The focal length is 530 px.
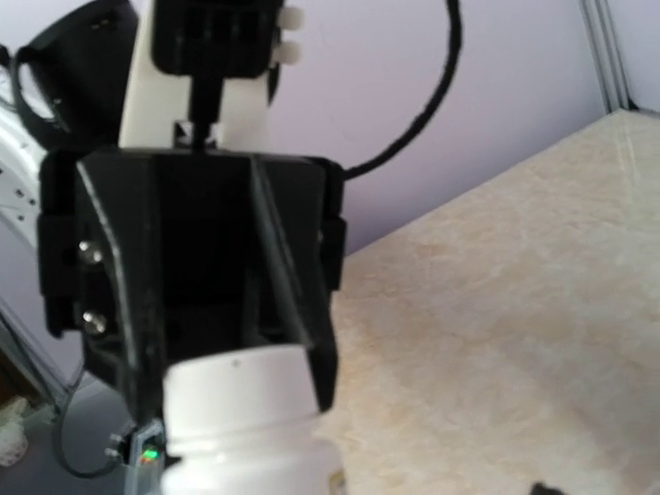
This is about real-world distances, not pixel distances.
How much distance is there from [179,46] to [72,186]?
0.056 metres

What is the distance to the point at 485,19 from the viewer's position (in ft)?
2.356

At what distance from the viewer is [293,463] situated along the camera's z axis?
0.082 m

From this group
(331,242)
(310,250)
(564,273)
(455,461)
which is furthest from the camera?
(564,273)

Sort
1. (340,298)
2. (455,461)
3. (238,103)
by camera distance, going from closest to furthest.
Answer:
(238,103) < (455,461) < (340,298)

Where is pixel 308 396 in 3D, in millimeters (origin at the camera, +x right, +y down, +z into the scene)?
(-3, 27, 93)

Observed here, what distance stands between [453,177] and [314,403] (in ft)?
2.463

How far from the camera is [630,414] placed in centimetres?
35.8

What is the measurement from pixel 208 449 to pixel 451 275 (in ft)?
1.819

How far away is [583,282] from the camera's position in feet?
1.639

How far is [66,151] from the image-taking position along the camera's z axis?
15.2 centimetres

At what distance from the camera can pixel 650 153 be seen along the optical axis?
0.627 meters

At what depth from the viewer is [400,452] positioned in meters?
0.432

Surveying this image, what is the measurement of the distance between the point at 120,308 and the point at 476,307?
48.9cm

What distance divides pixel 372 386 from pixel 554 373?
178mm

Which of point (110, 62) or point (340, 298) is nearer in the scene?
point (110, 62)

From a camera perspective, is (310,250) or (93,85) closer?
(310,250)

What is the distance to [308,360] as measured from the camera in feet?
0.327

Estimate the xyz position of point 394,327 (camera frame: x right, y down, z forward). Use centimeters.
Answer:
(7.7, 8.8, 57.8)

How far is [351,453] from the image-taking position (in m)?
0.454

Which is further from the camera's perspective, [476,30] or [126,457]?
[476,30]

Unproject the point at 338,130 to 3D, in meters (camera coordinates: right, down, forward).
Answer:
(0.020, -0.165, 0.732)

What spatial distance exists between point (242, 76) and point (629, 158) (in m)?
0.661
